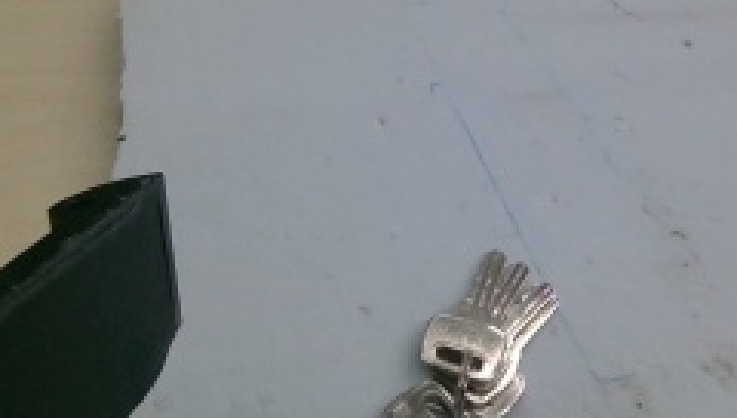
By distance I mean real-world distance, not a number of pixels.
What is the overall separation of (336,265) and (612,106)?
0.152 metres

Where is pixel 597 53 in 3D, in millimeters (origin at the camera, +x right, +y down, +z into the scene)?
(112, -76, 313)

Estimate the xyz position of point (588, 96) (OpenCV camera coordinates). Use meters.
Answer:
(0.099, -0.050, 0.288)

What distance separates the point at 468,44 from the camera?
30.7 centimetres

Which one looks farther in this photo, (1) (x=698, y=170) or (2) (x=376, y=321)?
(1) (x=698, y=170)

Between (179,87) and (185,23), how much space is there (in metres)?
0.046

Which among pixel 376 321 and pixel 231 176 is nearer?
pixel 376 321

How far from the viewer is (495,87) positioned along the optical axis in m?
0.286

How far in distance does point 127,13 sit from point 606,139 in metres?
0.215

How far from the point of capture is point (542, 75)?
296 millimetres

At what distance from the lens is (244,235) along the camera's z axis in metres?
0.220

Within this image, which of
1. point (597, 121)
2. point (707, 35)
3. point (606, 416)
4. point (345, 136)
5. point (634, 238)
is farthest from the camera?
point (707, 35)

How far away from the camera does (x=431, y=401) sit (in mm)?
183

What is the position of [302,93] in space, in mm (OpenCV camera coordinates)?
(-26, -47, 271)

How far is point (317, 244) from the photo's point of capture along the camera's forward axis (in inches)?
8.66

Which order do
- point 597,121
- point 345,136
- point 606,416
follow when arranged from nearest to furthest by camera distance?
point 606,416, point 345,136, point 597,121

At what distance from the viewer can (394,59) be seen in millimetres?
292

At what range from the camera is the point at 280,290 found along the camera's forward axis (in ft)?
0.678

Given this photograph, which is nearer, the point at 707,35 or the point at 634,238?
the point at 634,238

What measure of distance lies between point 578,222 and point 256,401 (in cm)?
12.6

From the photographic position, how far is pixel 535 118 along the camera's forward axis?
0.901 feet

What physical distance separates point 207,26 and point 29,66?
0.079 m

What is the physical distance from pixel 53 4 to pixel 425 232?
230mm
